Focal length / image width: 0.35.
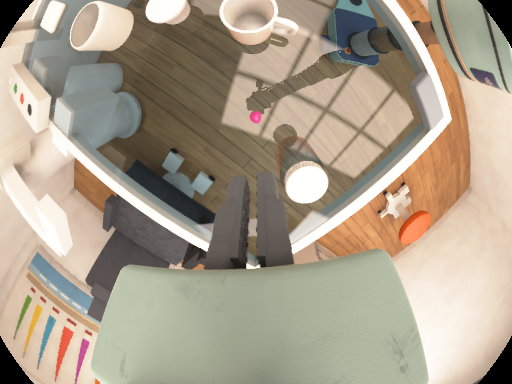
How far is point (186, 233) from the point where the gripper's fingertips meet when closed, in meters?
0.443

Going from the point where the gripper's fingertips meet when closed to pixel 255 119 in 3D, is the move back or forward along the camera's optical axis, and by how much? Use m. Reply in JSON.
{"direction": "forward", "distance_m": 0.163}

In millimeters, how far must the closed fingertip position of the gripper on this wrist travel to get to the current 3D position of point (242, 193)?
44

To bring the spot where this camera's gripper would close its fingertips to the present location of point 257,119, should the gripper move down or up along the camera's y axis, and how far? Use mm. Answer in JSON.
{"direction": "up", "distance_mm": 110}

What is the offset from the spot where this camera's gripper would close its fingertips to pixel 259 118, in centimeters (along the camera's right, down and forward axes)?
(0.8, -11.2, 16.5)

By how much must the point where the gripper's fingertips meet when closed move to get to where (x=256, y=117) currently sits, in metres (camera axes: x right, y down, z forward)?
(0.002, -0.113, 0.162)

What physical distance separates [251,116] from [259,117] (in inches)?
0.57

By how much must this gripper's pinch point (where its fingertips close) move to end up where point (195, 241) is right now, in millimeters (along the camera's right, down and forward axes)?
(-188, 174, 383)

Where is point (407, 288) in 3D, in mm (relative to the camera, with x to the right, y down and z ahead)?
(2563, 1632, 1888)

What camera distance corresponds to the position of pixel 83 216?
1666mm

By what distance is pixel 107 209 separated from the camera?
0.853 metres

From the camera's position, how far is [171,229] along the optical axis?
491mm

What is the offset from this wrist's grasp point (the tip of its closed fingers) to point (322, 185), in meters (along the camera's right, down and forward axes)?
(0.098, 0.010, 0.111)

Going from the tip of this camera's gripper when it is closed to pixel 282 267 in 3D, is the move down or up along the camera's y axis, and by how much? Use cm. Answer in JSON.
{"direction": "down", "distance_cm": 3.8}

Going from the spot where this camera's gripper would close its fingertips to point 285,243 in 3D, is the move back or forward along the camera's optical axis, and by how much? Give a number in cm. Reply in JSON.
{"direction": "back", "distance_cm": 7.0}

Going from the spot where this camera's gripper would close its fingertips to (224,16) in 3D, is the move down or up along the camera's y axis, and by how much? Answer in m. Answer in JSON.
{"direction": "up", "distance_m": 0.220}

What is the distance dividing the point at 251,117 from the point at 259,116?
1.4cm

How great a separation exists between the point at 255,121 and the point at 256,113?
0.049 ft

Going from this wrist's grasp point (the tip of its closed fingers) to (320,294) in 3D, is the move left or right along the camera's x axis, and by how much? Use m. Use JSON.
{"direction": "right", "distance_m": 0.016}

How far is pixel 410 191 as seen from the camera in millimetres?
1642
